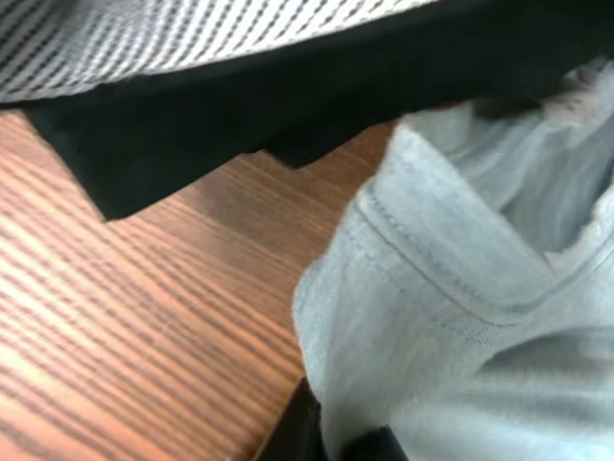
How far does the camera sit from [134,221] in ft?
0.651

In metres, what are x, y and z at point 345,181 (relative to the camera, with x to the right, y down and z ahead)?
(0.016, -0.020, 0.194)

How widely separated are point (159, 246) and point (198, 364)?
54mm

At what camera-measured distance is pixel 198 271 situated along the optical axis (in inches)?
7.95

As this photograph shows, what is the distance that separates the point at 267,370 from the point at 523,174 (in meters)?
0.134

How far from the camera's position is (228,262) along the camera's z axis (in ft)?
0.659

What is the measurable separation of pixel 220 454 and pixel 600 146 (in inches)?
8.17

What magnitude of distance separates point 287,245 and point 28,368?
0.410 ft

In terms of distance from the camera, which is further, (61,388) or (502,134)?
(61,388)

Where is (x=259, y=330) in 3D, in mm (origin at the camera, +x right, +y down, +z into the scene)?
(-20, 43, 206)

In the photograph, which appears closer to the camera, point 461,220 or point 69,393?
point 461,220

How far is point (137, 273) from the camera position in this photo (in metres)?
0.203

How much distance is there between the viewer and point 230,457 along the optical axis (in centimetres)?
21.6

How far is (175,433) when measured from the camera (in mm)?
215

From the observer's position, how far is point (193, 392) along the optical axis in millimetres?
212

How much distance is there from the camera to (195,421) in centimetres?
21.4

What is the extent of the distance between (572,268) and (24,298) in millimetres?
225

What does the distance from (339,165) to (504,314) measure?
0.286ft

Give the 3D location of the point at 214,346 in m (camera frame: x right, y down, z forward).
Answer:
(-0.039, 0.050, 0.208)

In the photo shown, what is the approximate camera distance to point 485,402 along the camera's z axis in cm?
18.9
